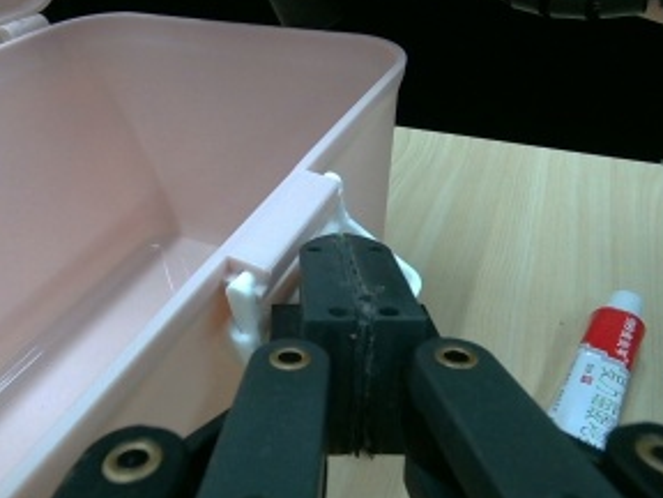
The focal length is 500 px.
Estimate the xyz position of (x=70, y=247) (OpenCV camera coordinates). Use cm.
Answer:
(-13.1, -0.1, 24.3)

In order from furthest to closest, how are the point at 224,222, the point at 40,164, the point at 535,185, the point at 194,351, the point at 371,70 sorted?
the point at 535,185 > the point at 224,222 > the point at 40,164 > the point at 371,70 > the point at 194,351

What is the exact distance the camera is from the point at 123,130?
0.829ft

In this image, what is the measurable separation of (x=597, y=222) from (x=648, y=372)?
110 millimetres

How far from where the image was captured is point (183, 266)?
28.0 cm

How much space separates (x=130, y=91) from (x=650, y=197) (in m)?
0.318

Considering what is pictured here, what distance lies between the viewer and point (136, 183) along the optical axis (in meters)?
0.270

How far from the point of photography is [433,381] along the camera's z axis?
6.5 centimetres

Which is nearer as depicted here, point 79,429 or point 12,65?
point 79,429

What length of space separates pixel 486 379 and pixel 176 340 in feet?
0.149

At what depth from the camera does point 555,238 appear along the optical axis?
0.297 m

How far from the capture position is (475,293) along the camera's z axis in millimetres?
264

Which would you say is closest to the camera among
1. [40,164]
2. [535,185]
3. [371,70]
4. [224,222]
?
[371,70]

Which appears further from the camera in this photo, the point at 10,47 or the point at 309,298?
the point at 10,47

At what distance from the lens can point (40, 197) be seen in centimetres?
22.0

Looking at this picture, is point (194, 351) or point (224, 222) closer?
point (194, 351)

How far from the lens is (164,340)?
0.073 meters

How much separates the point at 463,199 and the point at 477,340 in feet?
0.386

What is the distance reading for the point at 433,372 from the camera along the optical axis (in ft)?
0.219

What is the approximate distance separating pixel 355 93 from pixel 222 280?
0.135 m

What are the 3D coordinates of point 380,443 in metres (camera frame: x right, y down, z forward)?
(0.008, 0.031, 0.080)

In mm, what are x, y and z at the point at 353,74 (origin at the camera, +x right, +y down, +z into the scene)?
(8, -67, 193)

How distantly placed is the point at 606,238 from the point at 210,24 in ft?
0.802
